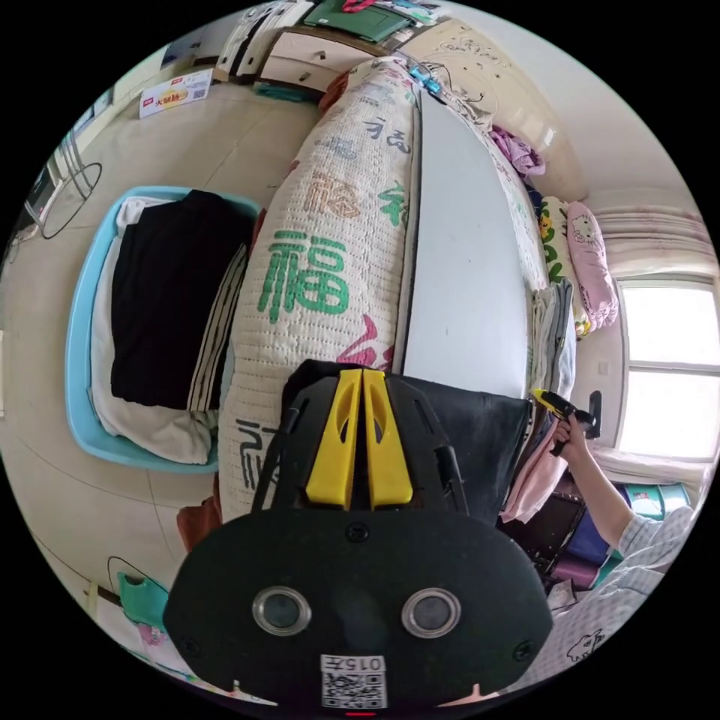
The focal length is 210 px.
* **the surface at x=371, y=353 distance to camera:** 0.223 metres
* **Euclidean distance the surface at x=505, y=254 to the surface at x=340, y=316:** 0.521 metres
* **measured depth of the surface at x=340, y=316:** 0.202 metres
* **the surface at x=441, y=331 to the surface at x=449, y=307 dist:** 0.043 metres
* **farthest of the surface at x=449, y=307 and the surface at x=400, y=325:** The surface at x=449, y=307
